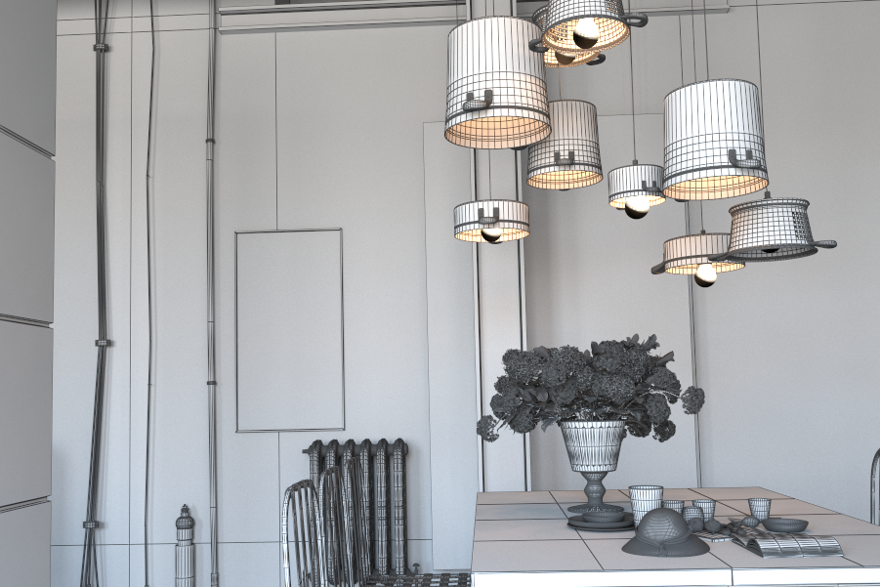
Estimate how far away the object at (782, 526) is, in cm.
259.3
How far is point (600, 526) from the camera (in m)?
2.731
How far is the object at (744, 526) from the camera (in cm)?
256.3
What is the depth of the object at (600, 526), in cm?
273.6
